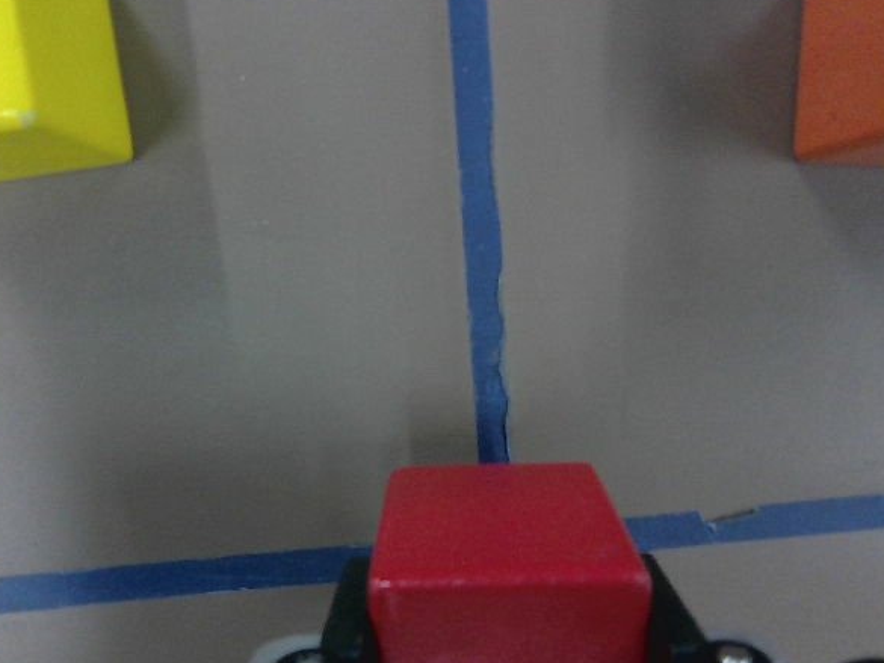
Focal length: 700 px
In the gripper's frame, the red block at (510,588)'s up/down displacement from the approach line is 2.0 cm up.
